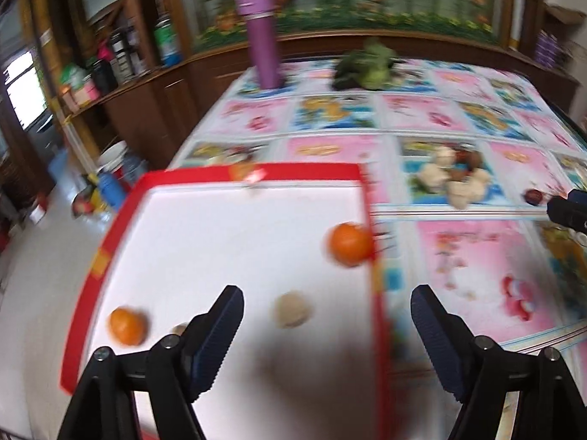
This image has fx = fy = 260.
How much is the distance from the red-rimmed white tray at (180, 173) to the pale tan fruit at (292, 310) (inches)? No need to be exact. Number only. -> 8
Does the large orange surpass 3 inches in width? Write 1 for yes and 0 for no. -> 0
